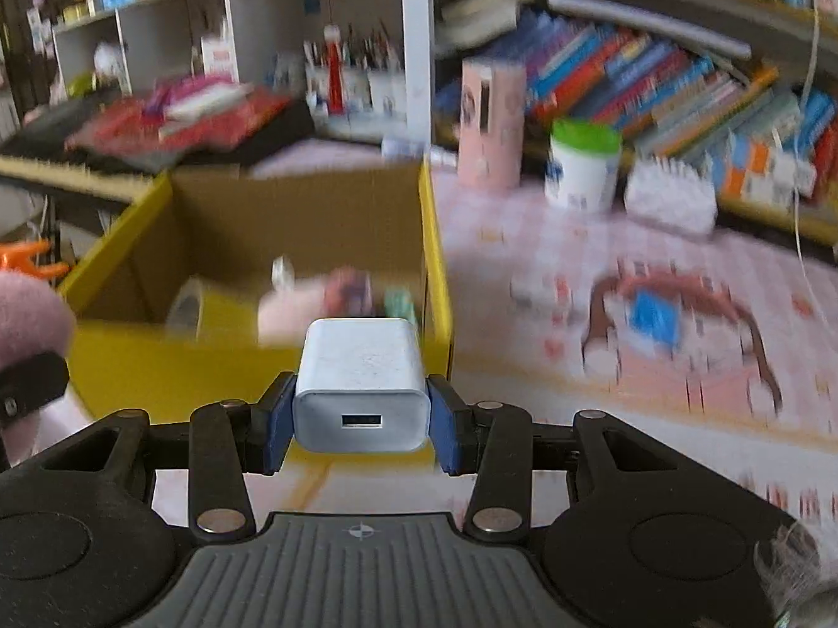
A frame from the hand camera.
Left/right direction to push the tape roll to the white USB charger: right.
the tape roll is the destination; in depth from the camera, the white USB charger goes farther
